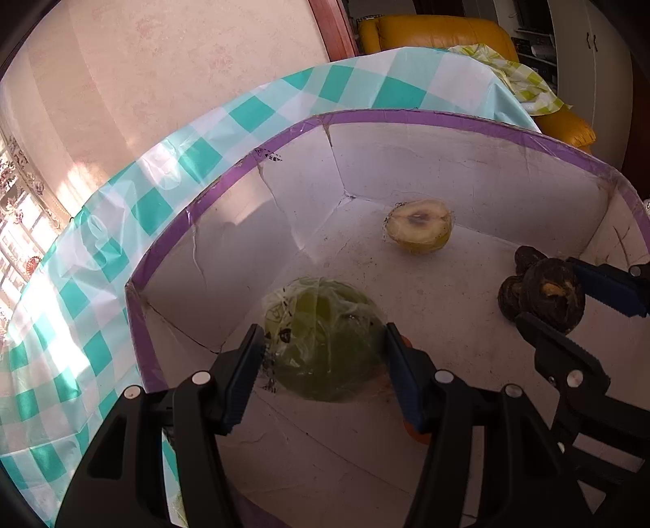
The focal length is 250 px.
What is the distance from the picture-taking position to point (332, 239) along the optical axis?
265 millimetres

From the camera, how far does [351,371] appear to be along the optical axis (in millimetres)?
90

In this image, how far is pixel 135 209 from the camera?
29.8 cm

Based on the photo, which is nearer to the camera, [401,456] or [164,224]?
[401,456]

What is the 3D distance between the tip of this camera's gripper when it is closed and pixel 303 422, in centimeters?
8.6

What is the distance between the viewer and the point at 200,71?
46.2 centimetres

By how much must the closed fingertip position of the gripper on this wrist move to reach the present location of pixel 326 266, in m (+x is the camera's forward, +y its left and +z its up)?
(0.115, -0.003, 0.036)

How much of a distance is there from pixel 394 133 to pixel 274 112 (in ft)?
0.765

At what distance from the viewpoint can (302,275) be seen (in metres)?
0.246

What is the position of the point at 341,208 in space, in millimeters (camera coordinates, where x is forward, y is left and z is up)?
(291, -21, 70)

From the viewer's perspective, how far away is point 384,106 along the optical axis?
0.763 ft

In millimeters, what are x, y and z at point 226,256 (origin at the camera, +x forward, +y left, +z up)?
(207, 84, 10)

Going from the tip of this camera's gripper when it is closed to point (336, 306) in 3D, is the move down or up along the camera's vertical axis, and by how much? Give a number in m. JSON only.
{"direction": "up", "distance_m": 0.020}

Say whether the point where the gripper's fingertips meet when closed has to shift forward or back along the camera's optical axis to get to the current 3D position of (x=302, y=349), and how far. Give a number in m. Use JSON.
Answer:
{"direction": "back", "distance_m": 0.041}

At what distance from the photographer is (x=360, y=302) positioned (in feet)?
0.330

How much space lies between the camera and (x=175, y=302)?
16.9 centimetres

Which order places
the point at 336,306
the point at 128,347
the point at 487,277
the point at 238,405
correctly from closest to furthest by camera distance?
the point at 238,405 → the point at 336,306 → the point at 487,277 → the point at 128,347

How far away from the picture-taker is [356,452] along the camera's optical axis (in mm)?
136

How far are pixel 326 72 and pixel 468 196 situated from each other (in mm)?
269

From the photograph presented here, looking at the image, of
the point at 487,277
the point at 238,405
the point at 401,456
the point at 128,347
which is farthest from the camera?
the point at 128,347

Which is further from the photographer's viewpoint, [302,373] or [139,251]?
[139,251]

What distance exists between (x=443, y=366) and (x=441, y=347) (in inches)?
0.61

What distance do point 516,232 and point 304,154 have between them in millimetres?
226

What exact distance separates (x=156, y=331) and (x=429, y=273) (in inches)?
8.46

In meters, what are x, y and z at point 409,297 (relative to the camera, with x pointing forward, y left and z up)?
(0.200, -0.071, -0.025)

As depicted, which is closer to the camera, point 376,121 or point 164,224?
point 376,121

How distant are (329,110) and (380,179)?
0.429 feet
